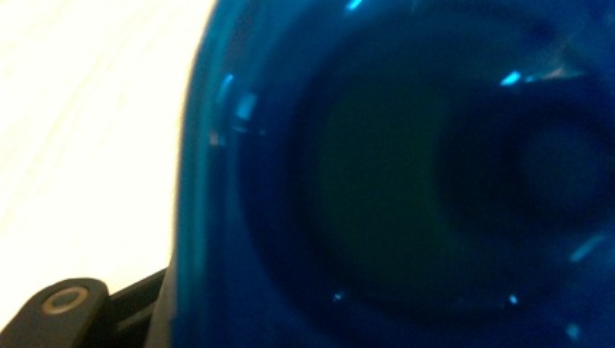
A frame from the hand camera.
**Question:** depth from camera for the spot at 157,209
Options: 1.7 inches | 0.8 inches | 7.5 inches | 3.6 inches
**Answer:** 7.5 inches

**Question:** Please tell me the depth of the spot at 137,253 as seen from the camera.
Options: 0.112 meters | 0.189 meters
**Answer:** 0.189 meters

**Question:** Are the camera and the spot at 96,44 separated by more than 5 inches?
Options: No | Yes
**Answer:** Yes

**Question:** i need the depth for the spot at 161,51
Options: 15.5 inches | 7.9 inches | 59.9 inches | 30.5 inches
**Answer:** 7.9 inches

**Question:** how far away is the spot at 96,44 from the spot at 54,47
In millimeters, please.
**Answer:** 29 millimeters.

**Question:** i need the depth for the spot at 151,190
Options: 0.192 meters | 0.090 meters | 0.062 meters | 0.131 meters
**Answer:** 0.192 meters

